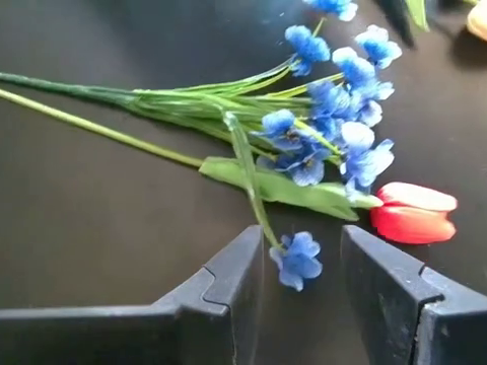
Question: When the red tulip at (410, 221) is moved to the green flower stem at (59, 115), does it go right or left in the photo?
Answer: left

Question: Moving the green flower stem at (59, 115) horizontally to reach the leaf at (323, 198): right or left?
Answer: right

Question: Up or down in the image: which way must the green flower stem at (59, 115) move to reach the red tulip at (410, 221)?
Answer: down

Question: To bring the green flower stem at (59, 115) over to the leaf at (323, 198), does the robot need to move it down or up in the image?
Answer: down

